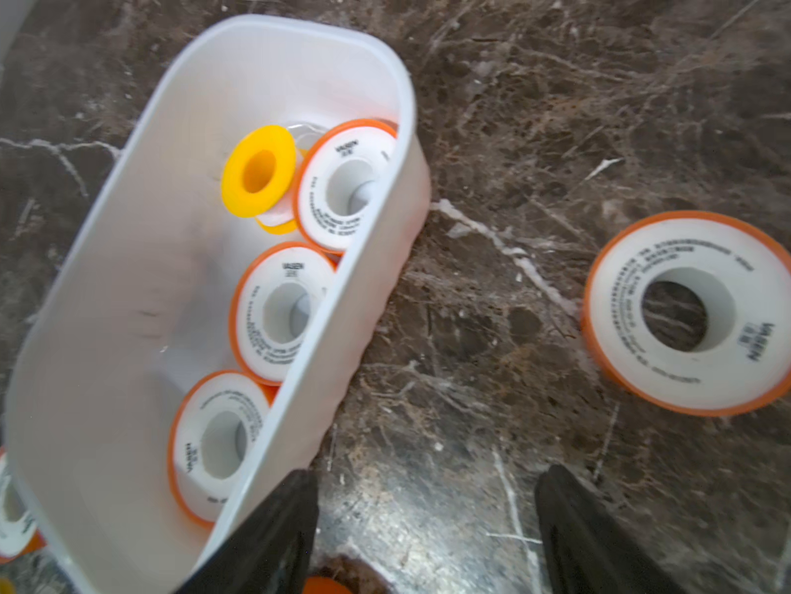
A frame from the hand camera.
Operator: Relative to the TCP, is the orange spool near 698,313 off to the right? Write 1 for yes and 0 for no.
Robot: 1
Operator: Is the gripper going to be short of the orange spool near 698,313 even after moving 3 cm in the direction it points? Write 1 for yes and 0 for no.
Robot: 1
Operator: Should the arm shift up or down, in the image from its camera, to be aimed at the orange spool near 698,313?
Robot: up
